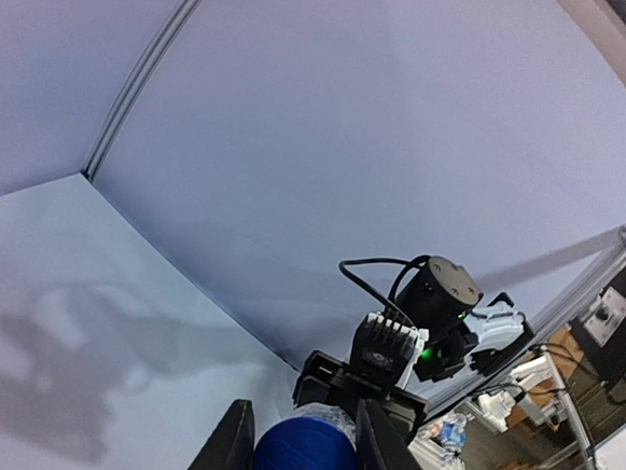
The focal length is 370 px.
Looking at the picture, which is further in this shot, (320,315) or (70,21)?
(320,315)

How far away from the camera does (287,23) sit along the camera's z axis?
611 millimetres

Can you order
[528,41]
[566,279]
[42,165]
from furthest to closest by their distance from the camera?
[566,279], [42,165], [528,41]

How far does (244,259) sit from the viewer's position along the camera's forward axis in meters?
0.769

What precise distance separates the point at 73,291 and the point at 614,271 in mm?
1060

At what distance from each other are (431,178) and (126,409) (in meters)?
0.643

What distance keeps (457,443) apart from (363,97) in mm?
986

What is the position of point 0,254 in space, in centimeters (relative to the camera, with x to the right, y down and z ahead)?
(-50.1, 3.5, 43.9)

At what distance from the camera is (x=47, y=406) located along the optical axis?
35.4cm

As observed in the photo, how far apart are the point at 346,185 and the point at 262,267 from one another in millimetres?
248

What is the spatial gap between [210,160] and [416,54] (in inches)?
17.79

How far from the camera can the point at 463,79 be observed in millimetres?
592

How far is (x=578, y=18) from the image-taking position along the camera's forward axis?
50.2 centimetres

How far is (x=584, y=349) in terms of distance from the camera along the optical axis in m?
0.659

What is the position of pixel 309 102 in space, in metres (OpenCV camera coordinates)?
(-0.005, -0.245, 0.652)

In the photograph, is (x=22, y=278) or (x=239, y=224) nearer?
(x=22, y=278)

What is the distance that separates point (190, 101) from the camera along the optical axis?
687 mm

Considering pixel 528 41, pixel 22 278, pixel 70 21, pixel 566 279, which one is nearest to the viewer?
pixel 70 21

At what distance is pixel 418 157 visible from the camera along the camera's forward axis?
0.650 metres

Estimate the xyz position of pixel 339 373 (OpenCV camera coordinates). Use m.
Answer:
(0.020, 0.102, 0.257)

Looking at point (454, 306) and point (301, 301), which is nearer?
point (454, 306)

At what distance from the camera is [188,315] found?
67.3 cm

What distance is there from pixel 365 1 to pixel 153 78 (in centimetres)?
46.2
